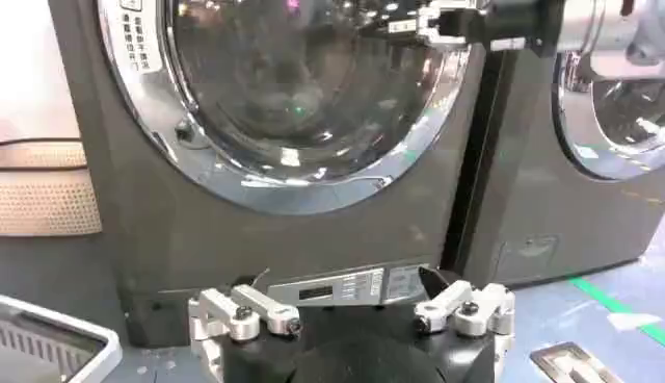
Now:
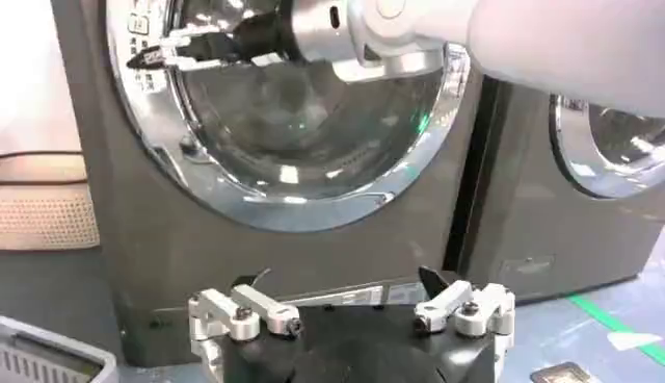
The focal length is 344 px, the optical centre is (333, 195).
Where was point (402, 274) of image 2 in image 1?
[403, 256]
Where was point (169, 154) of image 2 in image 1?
[164, 139]
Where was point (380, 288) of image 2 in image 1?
[381, 271]
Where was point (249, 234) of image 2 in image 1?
[250, 218]
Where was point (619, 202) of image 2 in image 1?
[622, 184]
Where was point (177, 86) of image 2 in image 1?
[172, 65]
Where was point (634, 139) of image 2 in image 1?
[638, 120]
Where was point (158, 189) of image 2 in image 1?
[157, 174]
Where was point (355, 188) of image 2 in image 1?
[355, 171]
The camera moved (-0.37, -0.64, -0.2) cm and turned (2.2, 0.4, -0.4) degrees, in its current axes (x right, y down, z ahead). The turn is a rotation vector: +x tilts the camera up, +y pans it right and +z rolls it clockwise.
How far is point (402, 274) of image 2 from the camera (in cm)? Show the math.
Match in image 1: (403, 256)
Lens distortion: small
Corrected for the turn = (403, 256) rotated by (-2.2, -0.4, 0.4) degrees = (401, 270)
Disparity in y = 270 - 274 = -4 px, too small to triangulate
Estimated depth ≈ 75.3 cm
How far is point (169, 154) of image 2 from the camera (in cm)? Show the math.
Match in image 1: (164, 139)
Lens distortion: small
Corrected for the turn = (164, 139) rotated by (-2.2, -0.4, 0.4) degrees = (162, 151)
Disparity in x = 162 - 169 = -7 px, too small to triangulate
Estimated depth ≈ 49.4 cm
